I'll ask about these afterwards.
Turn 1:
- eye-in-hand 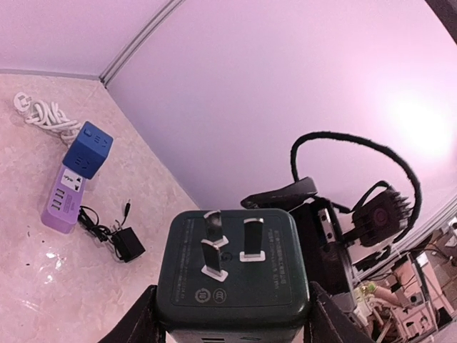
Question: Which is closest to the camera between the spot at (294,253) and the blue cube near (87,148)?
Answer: the spot at (294,253)

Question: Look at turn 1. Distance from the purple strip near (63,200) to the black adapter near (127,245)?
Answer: 12.2 cm

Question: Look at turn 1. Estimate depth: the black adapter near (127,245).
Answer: 36.6 cm

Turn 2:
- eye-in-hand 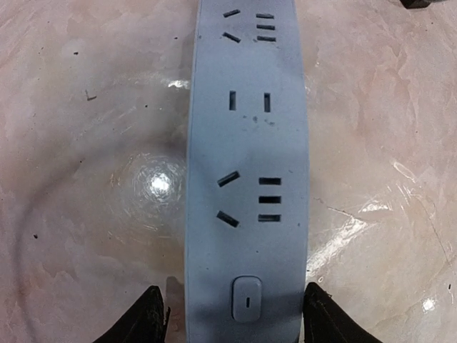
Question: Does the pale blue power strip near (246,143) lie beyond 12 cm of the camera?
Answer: no

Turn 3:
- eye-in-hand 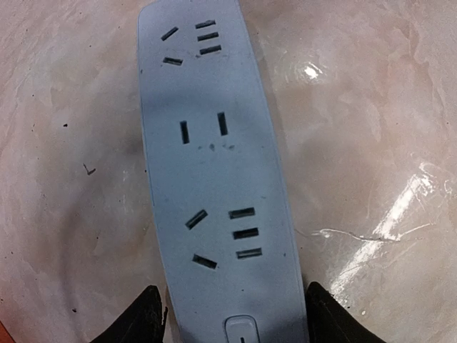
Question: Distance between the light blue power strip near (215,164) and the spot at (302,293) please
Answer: 5.0 cm

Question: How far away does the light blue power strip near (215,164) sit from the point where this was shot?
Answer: 7.9 cm

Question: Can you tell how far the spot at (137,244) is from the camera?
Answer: 10.8 cm

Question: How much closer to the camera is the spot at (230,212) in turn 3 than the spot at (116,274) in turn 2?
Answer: 2.9 cm

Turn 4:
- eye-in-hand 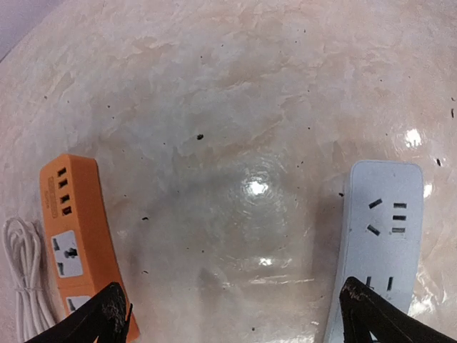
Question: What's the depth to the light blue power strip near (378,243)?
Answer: 11.0 cm

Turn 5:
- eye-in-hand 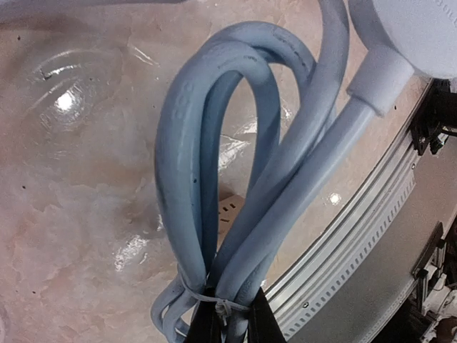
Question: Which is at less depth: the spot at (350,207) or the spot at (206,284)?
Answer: the spot at (206,284)

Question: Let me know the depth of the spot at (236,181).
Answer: 21.3 cm

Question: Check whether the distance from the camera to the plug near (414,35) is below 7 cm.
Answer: yes

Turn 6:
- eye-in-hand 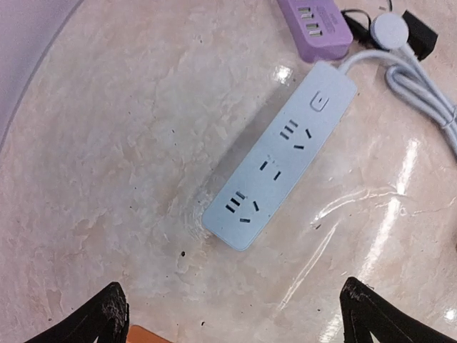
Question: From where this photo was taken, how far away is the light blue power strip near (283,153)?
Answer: 19.2 cm

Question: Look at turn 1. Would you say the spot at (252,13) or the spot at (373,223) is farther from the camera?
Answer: the spot at (252,13)

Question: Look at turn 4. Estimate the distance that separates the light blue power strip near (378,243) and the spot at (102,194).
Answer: 20.0 cm

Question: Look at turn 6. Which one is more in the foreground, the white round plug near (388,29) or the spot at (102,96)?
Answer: the white round plug near (388,29)

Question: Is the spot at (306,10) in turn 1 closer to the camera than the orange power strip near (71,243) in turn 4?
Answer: no

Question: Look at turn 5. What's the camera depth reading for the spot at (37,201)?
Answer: 14.8 cm

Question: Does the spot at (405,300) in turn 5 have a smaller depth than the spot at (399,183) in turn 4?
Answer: no

